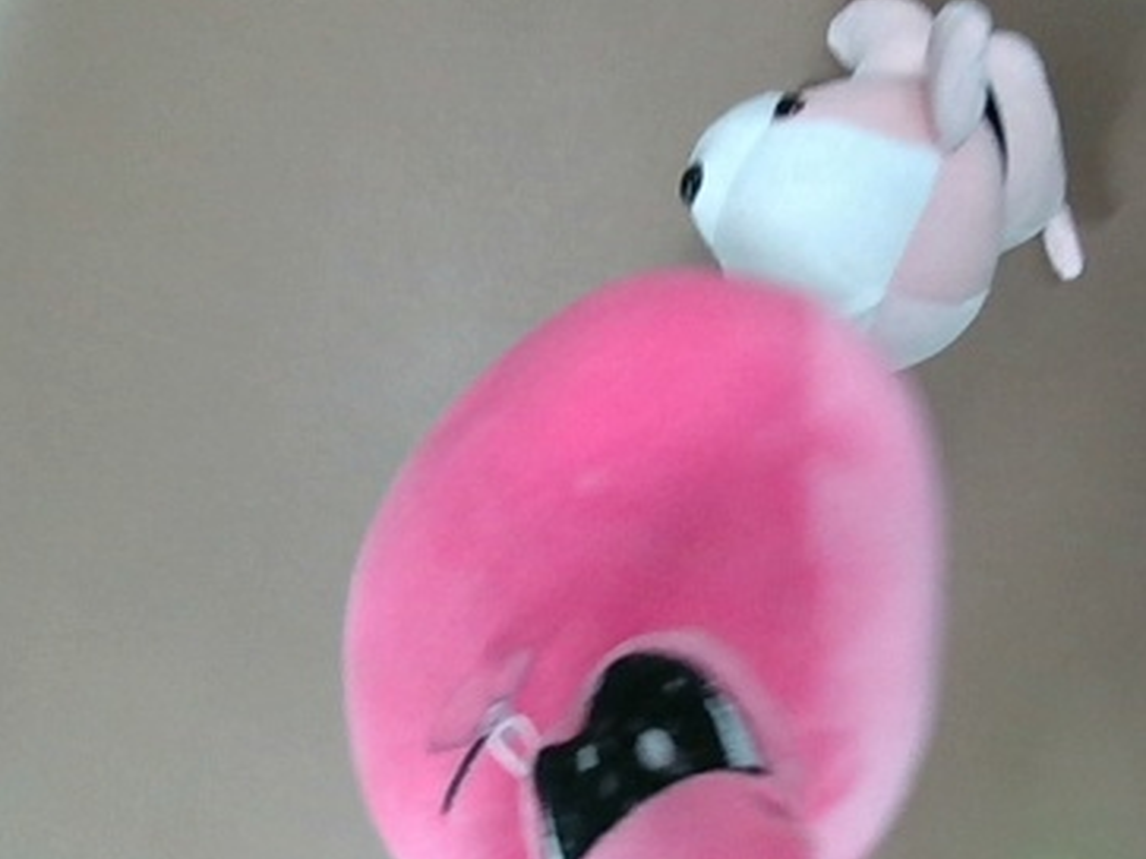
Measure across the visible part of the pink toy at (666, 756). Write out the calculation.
Real size ≈ 16.3 cm
Endpoints: (355, 756), (920, 756)
Size in the image = 920 − 355 = 565 px
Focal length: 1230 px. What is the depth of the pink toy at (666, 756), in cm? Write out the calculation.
Distance = focal length × real size / size in the image = 1230 × 16.3 / 565 = 35.5 cm
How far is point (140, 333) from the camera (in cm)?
70.6
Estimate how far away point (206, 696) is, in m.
0.890
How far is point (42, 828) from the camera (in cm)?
105.3
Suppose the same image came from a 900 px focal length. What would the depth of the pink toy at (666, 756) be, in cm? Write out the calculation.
Distance = focal length × real size / size in the image = 900 × 16.3 / 565 = 26.0 cm
